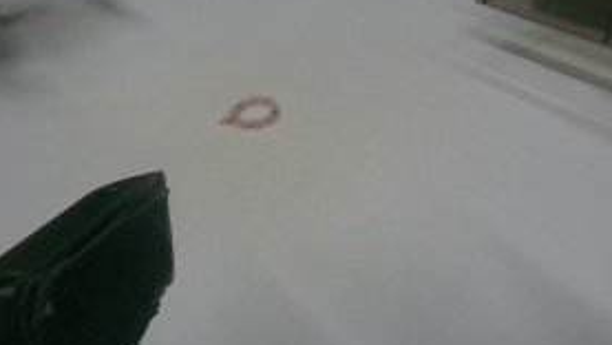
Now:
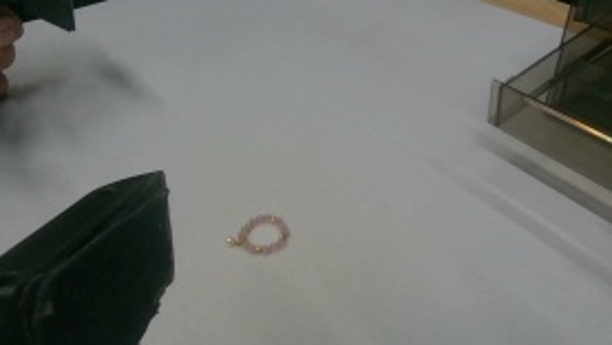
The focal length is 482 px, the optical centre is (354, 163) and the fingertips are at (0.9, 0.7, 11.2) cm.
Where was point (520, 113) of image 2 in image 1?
out of view
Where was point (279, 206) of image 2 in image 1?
[268, 90]
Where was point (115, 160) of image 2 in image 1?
[105, 68]
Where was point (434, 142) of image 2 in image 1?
[422, 36]
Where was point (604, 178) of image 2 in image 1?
[593, 30]
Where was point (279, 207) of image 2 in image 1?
[268, 90]
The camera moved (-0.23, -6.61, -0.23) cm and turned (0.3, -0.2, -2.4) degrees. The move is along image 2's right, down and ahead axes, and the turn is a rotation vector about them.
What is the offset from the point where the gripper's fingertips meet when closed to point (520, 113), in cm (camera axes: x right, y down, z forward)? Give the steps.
Same point in image 1: out of view, so can't triangulate
Depth by eye ~ 25.8 cm
Right of the camera = (x - centre x) * depth / focal length = (520 - 354) * 25.8 / 482 = 8.9 cm
Down from the camera = (y - centre y) * depth / focal length = (113 - 163) * 25.8 / 482 = -2.7 cm
From the fingertips = (right, down, depth) - fingertips = (8.9, -2.7, 25.8) - (0.9, 0.7, 11.2) = (8.0, -3.4, 14.6) cm
Would the fingertips close on that exact spot? no
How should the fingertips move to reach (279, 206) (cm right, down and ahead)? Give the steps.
Same point in image 1: (268, 90)
Lens distortion: small
Corrected for the turn = (268, 90) rotated by (-0.3, 0.2, 2.4) degrees = (273, 89)
Shift in y = 89 - 206 = -117 px
Pixels from centre = 89 - 163 = -74 px
Depth = (focal length * move down - pixels from centre * move ahead) / shift = (482 * (-6.61) - (-74) * (-0.23)) / (-117) = (-3186.02 - 17.02) / (-117) = -3203.04 / (-117) = 27.4 cm
Right of the camera = (x - centre x) * depth / focal length = (279 - 354) * 27.4 / 482 = -4.3 cm
Down from the camera = (y - centre y) * depth / focal length = (206 - 163) * 27.4 / 482 = 2.4 cm
From the fingertips = (right, down, depth) - fingertips = (-4.3, 2.4, 27.4) - (0.9, 0.7, 11.2) = (-5.2, 1.7, 16.2) cm
Would the fingertips close on that exact spot? no
